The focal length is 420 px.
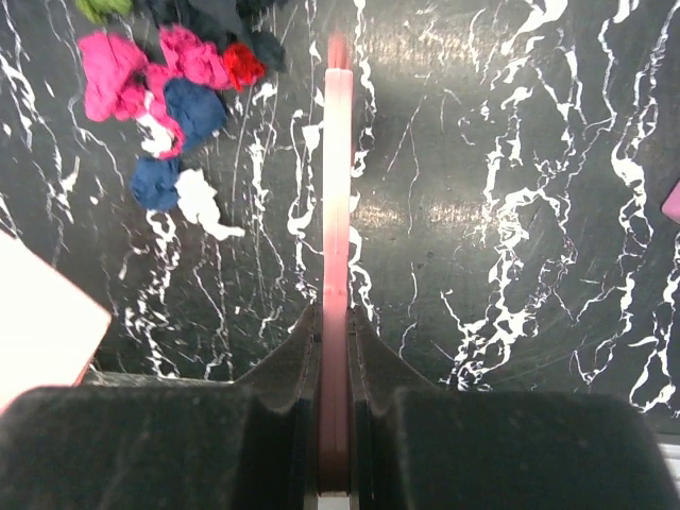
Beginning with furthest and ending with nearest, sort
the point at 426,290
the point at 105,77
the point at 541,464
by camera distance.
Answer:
1. the point at 426,290
2. the point at 105,77
3. the point at 541,464

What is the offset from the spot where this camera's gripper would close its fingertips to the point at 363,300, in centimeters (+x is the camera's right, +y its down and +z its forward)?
(2.3, 1.8, 23.6)

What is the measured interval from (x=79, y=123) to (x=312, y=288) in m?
0.25

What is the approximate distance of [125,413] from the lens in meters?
0.03

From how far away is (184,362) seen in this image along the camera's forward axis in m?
0.44

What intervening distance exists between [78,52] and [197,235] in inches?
6.72

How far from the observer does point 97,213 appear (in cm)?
38.2

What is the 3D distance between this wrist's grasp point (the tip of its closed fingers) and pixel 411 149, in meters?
0.22

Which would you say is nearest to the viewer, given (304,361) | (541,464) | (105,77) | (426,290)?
(541,464)

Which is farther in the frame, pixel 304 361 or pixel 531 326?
pixel 531 326

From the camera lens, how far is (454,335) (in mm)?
388

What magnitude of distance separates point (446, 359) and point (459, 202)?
155 millimetres

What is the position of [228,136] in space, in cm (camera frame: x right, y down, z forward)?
(-9.1, -10.0, 34.0)

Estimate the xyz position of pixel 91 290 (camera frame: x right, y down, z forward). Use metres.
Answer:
(-0.250, 0.032, 0.416)

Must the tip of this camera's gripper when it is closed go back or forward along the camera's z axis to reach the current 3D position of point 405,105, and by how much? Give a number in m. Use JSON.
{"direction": "forward", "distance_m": 0.167}

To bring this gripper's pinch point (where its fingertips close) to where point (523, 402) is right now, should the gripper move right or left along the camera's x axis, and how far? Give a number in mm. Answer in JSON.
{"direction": "right", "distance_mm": 16}

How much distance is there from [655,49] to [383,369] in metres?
0.33

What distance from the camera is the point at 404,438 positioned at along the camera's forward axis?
35 millimetres

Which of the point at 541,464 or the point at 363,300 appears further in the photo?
the point at 363,300

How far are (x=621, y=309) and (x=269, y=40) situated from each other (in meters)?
0.37

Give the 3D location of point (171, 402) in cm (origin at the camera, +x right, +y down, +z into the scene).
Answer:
(-1.3, 1.1, 3.2)

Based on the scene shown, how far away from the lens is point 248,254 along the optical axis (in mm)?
380

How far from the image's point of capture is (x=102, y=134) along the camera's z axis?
0.35 meters

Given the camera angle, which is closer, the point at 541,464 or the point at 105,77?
the point at 541,464

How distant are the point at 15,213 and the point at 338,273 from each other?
39.7 centimetres

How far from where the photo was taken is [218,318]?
0.41 meters

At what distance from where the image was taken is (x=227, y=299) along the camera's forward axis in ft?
1.32
